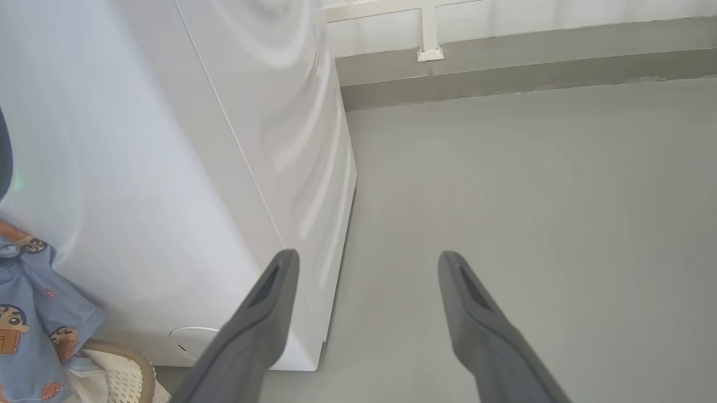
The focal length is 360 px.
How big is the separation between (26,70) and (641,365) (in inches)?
24.96

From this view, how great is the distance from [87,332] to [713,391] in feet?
2.23

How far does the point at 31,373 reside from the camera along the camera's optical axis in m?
0.35

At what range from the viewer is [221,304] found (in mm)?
341

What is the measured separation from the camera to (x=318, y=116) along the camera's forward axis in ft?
1.71

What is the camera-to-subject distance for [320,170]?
51.5cm

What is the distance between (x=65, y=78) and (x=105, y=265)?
0.18 m

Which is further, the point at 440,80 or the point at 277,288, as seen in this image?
the point at 440,80

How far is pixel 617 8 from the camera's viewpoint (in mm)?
1051

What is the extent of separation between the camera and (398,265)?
57.7 cm

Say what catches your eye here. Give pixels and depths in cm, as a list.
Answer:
- white railing (430,2): 100.2 cm

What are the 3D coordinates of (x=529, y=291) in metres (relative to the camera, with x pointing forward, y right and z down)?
(0.496, 0.245, 0.130)

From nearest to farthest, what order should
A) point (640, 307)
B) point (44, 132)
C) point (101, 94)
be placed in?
point (101, 94) < point (44, 132) < point (640, 307)

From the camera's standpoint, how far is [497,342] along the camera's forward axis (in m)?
0.07

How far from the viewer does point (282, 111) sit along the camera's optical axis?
385 mm

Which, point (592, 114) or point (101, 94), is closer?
point (101, 94)

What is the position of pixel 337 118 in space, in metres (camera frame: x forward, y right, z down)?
(0.647, -0.040, -0.148)

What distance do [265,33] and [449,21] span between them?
0.94m
